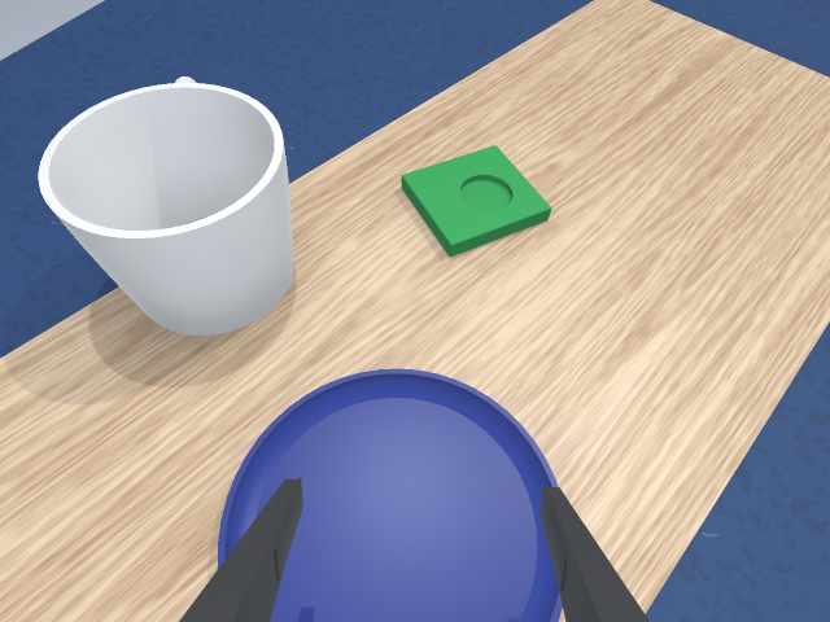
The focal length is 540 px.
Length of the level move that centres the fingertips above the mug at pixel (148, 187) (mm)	169
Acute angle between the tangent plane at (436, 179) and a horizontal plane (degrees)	0
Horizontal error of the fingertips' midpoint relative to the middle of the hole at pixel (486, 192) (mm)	191
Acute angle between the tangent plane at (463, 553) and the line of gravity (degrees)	90
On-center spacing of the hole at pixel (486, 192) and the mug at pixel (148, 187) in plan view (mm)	153
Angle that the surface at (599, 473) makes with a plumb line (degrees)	90
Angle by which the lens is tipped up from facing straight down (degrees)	34
